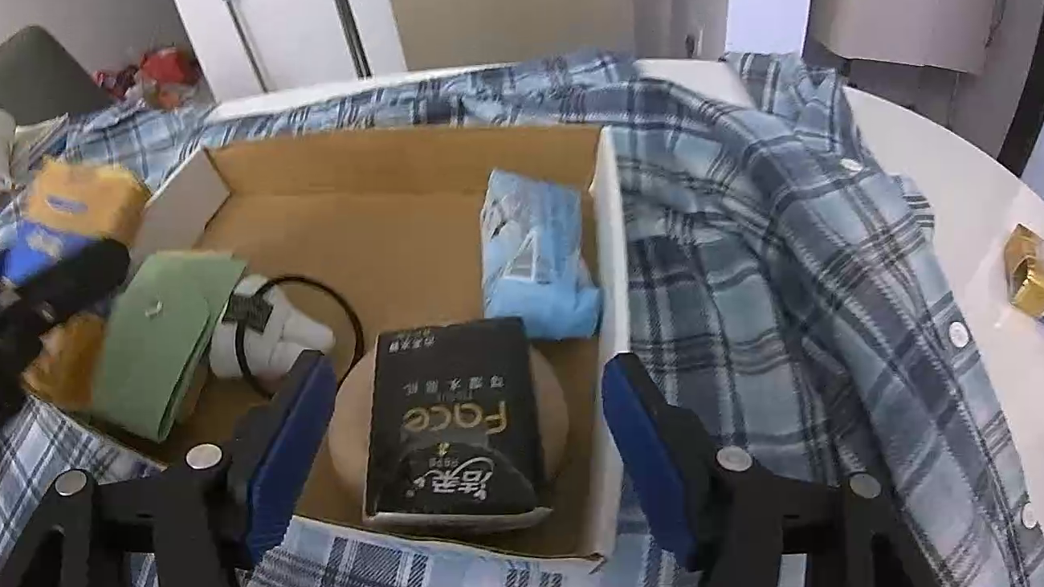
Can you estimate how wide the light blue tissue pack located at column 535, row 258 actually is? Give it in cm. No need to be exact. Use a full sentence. Side to side, the width of the light blue tissue pack located at column 535, row 258 is about 4 cm.
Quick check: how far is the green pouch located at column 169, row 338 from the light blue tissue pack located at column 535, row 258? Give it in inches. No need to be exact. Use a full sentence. The 3D distance between the green pouch located at column 169, row 338 and the light blue tissue pack located at column 535, row 258 comes to 6 in.
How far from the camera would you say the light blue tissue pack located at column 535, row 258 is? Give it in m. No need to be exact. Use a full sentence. The depth of the light blue tissue pack located at column 535, row 258 is 0.17 m.
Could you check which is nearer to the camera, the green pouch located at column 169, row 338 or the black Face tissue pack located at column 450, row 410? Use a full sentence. In this photo, of the green pouch located at column 169, row 338 and the black Face tissue pack located at column 450, row 410, the one closer to the camera is the black Face tissue pack.
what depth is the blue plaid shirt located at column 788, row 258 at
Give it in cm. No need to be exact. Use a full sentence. From where the picture was taken, the blue plaid shirt located at column 788, row 258 is about 17 cm away.
